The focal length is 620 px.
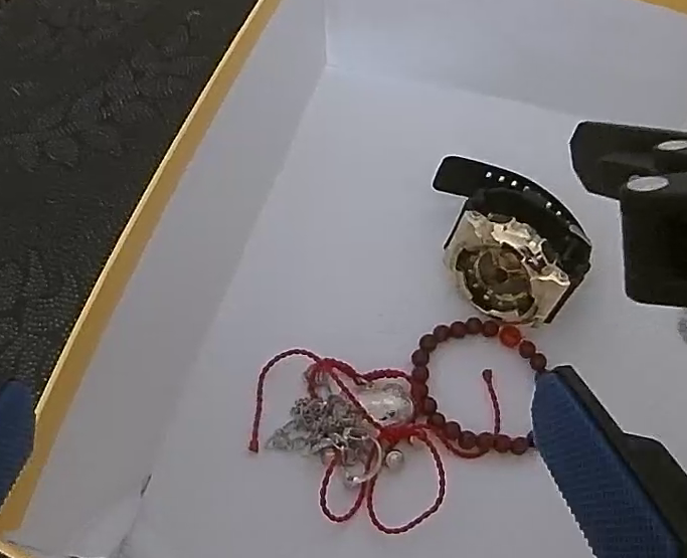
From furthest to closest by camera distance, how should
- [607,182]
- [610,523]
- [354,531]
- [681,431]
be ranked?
[681,431]
[354,531]
[607,182]
[610,523]

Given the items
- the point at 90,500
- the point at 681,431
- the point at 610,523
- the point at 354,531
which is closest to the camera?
the point at 610,523

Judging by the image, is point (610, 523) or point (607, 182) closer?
point (610, 523)

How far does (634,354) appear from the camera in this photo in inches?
10.88

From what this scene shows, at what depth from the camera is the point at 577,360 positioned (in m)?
0.275

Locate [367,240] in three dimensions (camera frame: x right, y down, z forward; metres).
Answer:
(0.012, -0.019, 0.305)

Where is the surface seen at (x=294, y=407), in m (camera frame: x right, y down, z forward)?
(-0.020, 0.055, 0.259)

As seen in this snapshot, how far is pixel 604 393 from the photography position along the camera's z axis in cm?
26.6

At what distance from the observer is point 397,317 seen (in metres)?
0.284

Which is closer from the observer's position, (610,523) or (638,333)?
(610,523)

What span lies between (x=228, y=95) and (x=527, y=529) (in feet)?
0.702

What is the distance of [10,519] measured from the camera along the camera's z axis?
136 mm

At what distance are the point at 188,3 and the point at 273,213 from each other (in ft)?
0.680

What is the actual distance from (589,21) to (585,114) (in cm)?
6.7

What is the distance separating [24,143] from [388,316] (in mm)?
241

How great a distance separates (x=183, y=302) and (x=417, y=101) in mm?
197

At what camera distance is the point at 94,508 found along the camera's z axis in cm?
18.9

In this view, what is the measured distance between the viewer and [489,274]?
0.874 feet

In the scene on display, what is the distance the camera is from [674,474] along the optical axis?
0.083 metres

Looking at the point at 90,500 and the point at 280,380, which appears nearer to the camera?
the point at 90,500

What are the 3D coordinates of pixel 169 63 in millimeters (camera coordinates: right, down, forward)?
(-112, -139, 373)

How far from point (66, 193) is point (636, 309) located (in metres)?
0.310

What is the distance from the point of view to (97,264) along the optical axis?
29.5 centimetres
